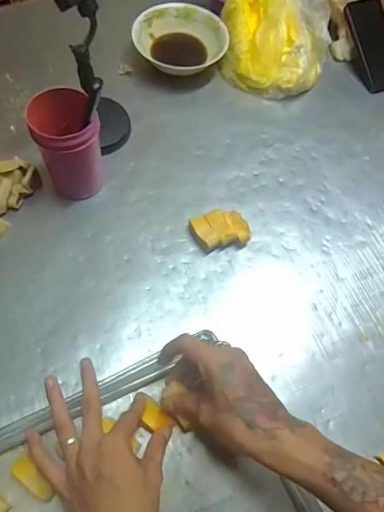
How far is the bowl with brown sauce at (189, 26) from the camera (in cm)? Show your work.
Edge pixels: (131, 37), (229, 37)
Real size: about 18.2 cm
Size in the image = 229 - 131 = 98 px
Focal length: about 420 px
Depth = focal length * real size / size in the image = 420 * 18.2 / 98 = 78.0 cm
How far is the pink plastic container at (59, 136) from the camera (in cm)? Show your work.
Edge pixels: (46, 90), (94, 195)
Real size: about 16.7 cm
Size in the image = sqrt((94 - 46)^2 + (195 - 90)^2) = 115 px
Depth = focal length * real size / size in the image = 420 * 16.7 / 115 = 61.0 cm
